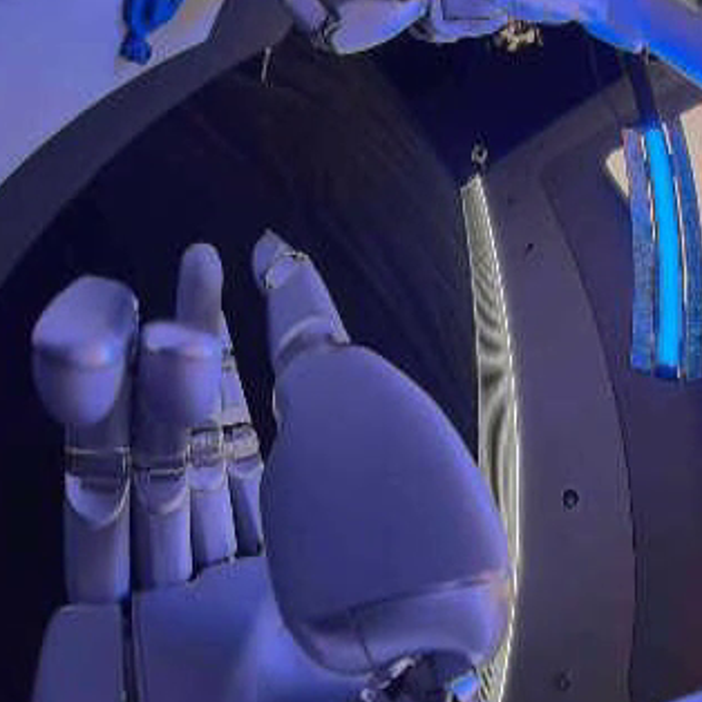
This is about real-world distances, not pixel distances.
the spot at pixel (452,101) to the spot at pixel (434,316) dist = 6 ft
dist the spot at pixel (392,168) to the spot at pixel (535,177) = 4 ft
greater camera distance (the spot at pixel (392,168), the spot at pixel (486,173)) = the spot at pixel (486,173)
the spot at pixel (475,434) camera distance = 5 ft
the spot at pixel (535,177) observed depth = 7 ft
